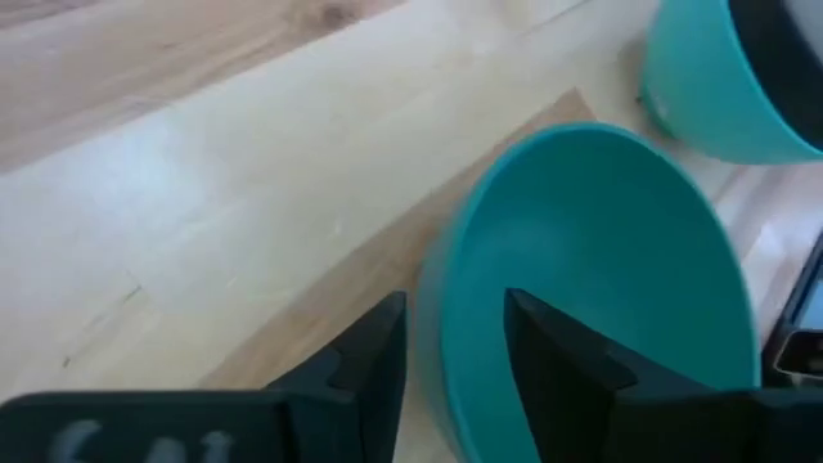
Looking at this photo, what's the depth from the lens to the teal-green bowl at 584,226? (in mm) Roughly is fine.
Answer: 199 mm
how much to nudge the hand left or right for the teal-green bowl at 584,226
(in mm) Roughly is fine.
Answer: Right: 70 mm
